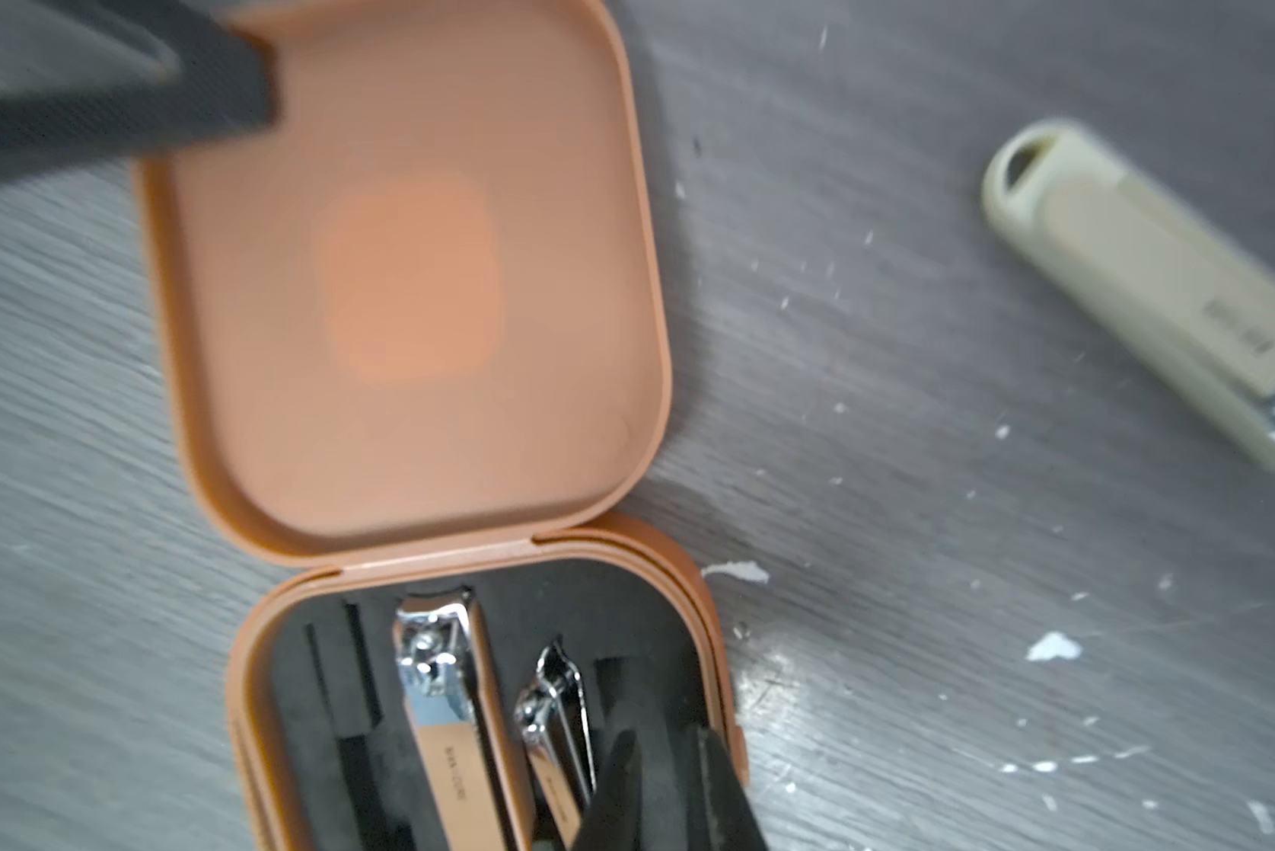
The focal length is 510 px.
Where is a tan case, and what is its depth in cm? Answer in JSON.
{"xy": [406, 258], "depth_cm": 11.2}
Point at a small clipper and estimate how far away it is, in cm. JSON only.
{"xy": [1268, 363], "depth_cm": 9.5}
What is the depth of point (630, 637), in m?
0.107
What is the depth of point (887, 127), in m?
0.105
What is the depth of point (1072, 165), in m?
0.099
